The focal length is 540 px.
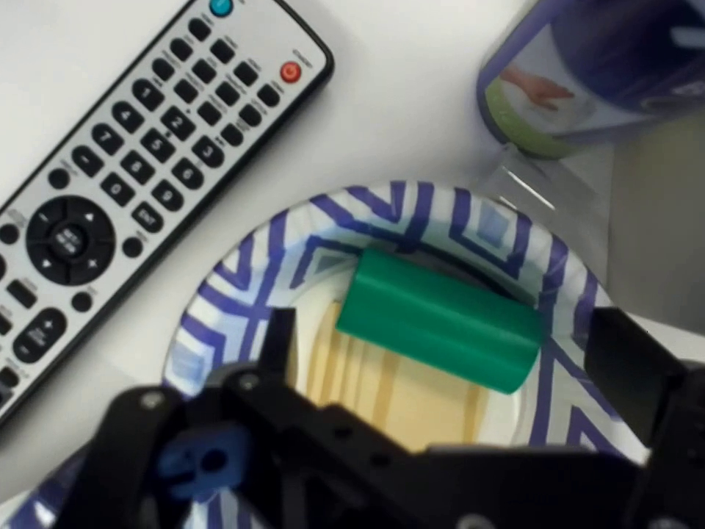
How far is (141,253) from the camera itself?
17.8 cm

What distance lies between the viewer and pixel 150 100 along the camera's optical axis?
0.574 ft

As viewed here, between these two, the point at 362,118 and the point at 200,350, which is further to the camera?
the point at 362,118

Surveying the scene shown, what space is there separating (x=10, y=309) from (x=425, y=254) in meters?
0.14

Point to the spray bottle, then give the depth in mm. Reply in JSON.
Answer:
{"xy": [599, 73], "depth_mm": 115}

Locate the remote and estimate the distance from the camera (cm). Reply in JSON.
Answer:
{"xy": [85, 242], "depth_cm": 17.6}

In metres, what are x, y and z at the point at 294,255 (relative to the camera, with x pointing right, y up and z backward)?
(-0.018, 0.003, -0.170)

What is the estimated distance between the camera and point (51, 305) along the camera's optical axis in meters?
0.18

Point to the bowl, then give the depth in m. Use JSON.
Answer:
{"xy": [430, 209], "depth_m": 0.164}

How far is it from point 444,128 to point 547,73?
66mm

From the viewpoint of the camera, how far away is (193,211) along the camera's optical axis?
0.18m

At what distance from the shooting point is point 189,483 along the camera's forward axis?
0.369 ft

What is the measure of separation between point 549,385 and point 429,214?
0.259ft

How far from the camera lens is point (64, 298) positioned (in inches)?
7.02

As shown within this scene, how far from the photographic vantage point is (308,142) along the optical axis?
0.20m

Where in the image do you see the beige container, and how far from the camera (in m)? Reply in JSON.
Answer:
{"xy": [665, 242], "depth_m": 0.168}

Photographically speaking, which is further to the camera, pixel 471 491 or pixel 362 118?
pixel 362 118

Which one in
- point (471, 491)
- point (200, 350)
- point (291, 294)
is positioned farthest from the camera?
point (291, 294)

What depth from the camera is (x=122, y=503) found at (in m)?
0.08

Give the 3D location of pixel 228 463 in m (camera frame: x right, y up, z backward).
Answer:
(-0.027, -0.043, -0.115)

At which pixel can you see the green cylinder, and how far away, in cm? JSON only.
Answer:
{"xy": [438, 319], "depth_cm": 16.9}

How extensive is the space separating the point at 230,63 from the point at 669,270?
15.2 cm
